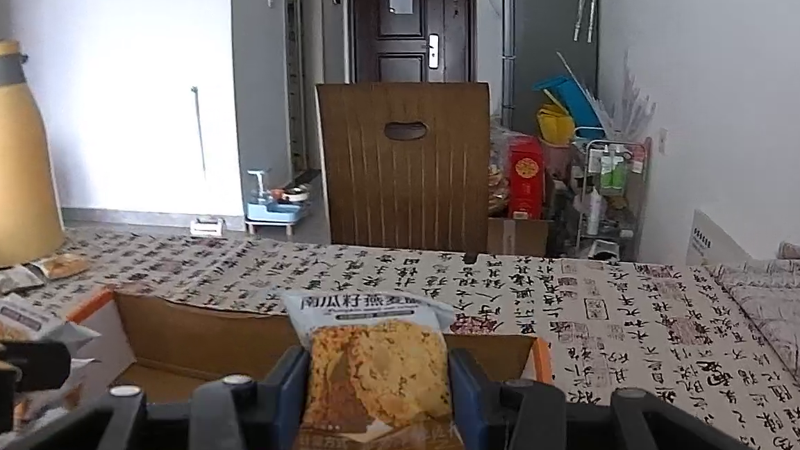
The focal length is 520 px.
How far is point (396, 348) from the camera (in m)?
0.127
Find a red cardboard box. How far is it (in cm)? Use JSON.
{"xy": [525, 154], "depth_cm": 180.9}
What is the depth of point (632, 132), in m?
1.949
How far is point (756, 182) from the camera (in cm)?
93.9
